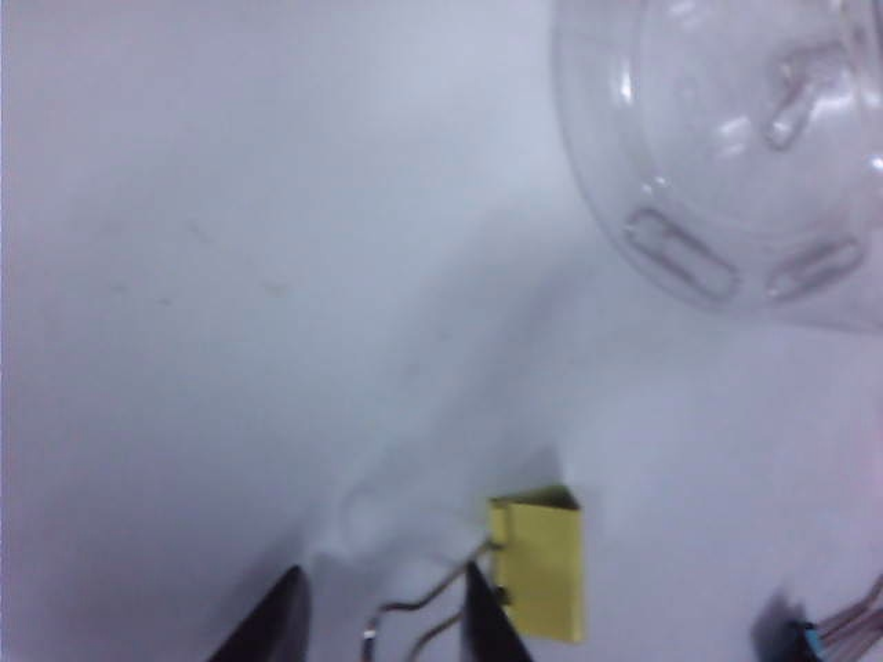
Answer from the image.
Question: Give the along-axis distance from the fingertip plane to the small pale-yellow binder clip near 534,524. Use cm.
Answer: 1.4 cm

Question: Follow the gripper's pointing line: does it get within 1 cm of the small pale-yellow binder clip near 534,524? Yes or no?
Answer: No

